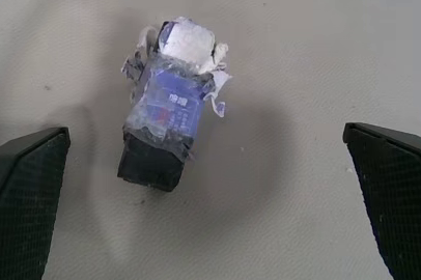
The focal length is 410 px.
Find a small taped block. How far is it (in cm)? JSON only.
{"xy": [168, 107], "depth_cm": 9.8}
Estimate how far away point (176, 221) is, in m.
0.105
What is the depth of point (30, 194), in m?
0.078
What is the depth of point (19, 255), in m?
0.071
